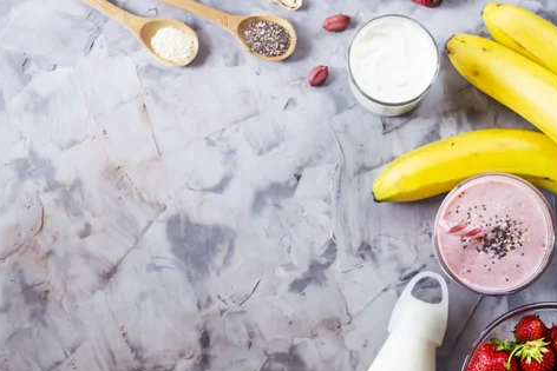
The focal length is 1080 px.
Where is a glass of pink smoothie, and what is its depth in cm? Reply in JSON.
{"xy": [495, 233], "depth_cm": 71.9}
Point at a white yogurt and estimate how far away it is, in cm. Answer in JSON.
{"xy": [392, 65], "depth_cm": 74.3}
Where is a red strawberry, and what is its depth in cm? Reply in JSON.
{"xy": [491, 369], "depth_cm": 68.6}
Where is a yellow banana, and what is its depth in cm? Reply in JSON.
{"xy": [489, 158], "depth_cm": 72.9}
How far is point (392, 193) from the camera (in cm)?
74.2
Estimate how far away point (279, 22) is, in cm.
77.2
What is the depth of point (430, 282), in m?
0.763
